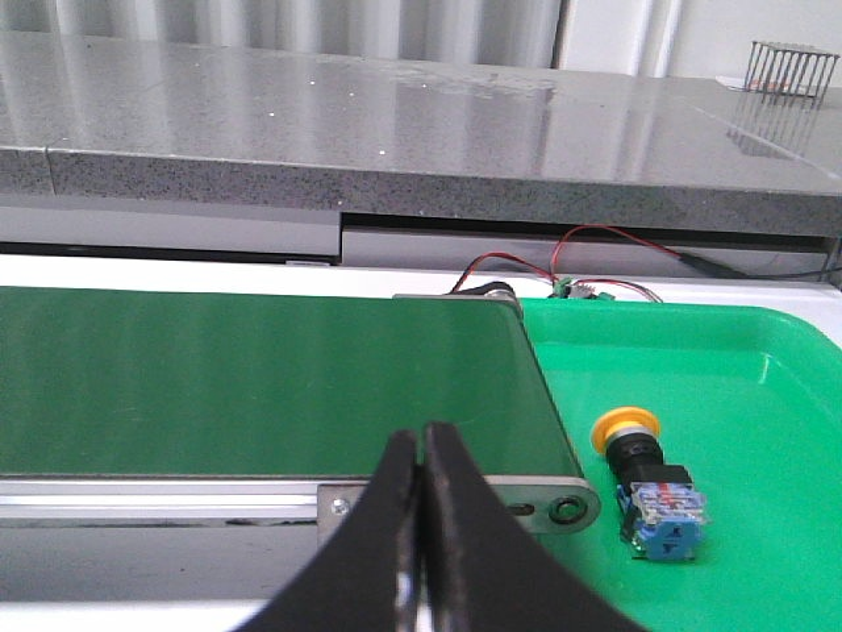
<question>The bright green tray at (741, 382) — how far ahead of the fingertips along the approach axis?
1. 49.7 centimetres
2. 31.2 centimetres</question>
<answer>2</answer>
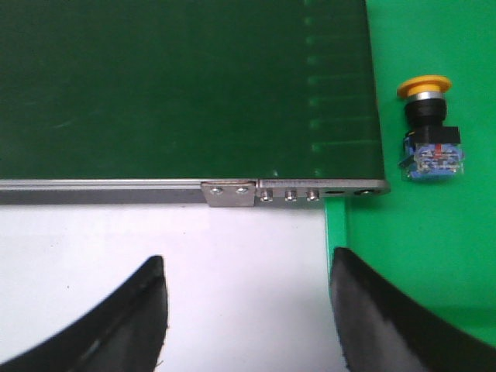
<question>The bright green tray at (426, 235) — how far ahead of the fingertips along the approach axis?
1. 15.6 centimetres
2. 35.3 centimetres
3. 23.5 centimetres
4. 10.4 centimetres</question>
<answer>1</answer>
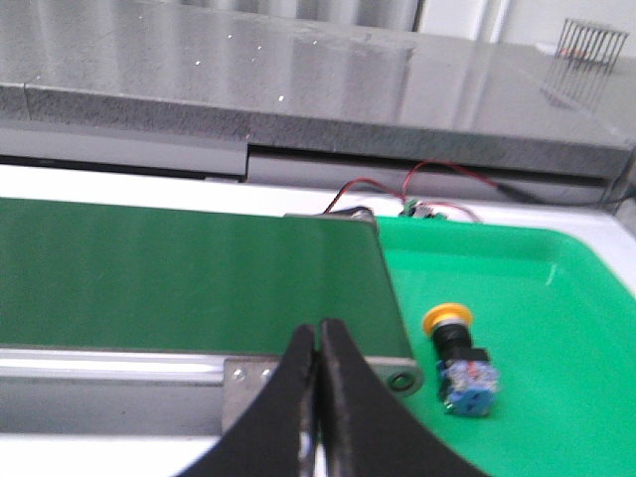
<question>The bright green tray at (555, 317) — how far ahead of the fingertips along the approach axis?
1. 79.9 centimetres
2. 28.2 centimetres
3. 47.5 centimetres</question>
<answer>2</answer>
